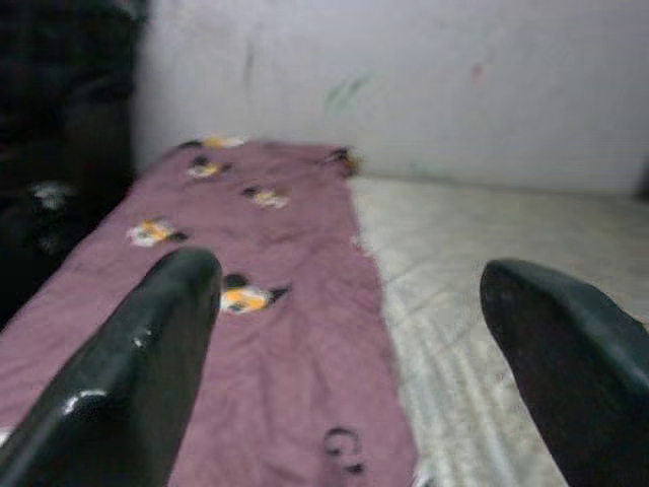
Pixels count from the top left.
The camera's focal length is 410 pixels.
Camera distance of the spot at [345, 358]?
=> 60.9 cm
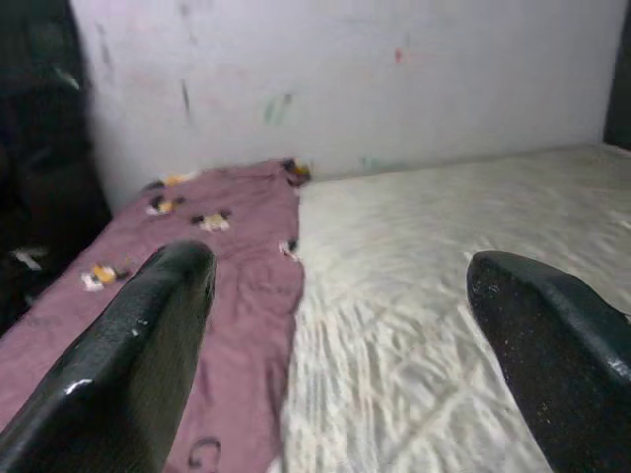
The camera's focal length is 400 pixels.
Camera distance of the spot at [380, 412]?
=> 54.5 cm
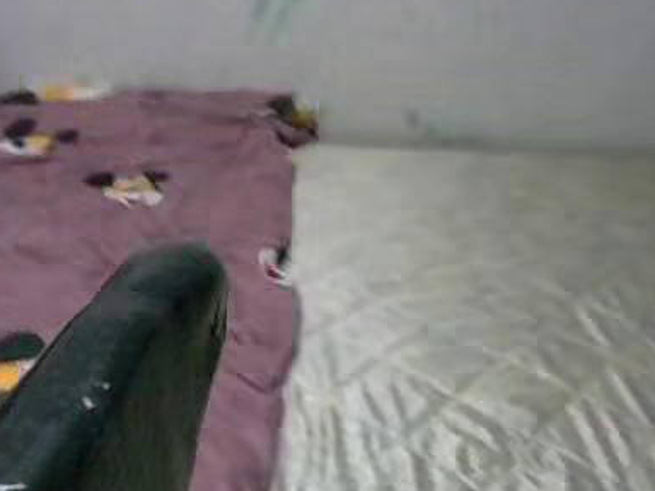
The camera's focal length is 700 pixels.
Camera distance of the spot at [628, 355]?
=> 78.2 cm
